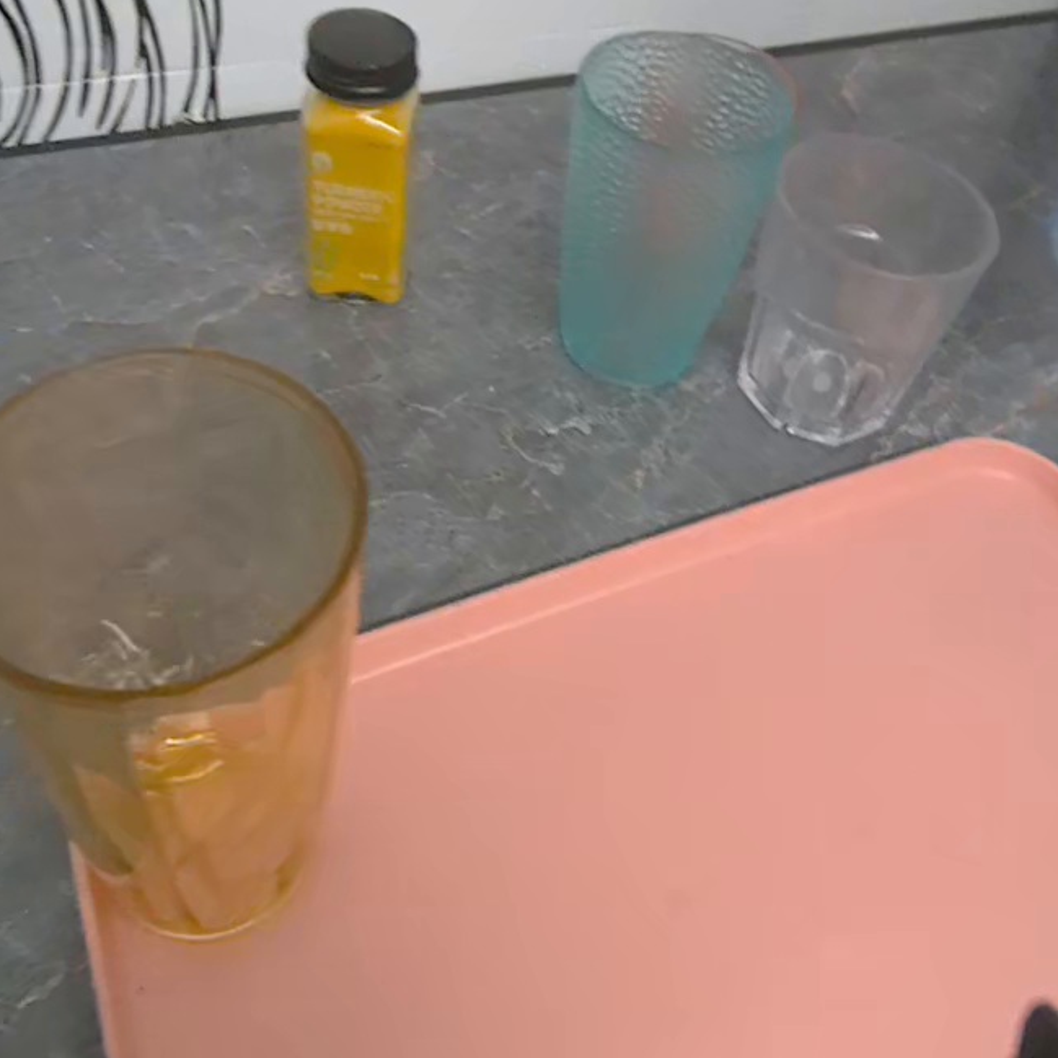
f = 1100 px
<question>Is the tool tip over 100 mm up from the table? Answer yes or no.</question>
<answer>yes</answer>
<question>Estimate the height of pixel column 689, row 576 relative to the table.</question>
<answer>0 mm</answer>
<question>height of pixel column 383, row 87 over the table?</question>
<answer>98 mm</answer>
